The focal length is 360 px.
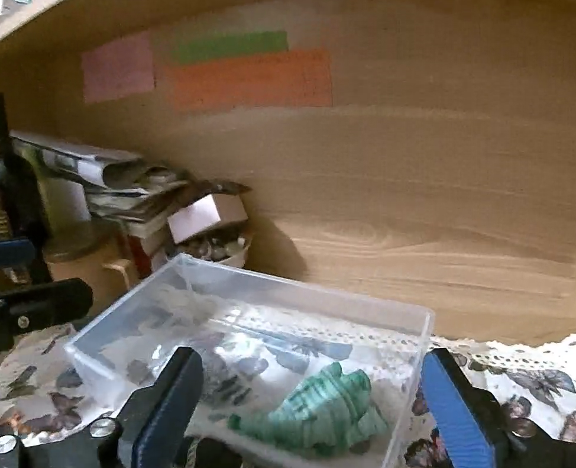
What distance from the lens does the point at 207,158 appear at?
0.459 meters

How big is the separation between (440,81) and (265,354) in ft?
1.064

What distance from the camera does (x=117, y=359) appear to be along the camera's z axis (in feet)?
0.936

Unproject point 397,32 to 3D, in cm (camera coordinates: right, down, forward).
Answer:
(10.7, -20.8, 32.2)

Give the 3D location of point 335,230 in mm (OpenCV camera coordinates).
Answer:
(57, -5, 441)

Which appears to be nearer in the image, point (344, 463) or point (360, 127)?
point (344, 463)

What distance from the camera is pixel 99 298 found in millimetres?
349

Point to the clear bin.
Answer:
(398, 439)

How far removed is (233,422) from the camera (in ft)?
0.775

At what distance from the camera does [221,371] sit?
0.315 meters

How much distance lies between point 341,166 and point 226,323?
0.704 feet

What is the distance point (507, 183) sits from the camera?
0.344 meters

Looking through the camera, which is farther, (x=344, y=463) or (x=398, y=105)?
(x=398, y=105)

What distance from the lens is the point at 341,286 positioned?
0.468 m

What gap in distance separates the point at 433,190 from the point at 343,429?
27.0 centimetres

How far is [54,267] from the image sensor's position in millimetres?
326

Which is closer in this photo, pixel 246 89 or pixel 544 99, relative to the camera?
pixel 544 99

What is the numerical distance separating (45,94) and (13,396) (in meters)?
0.466
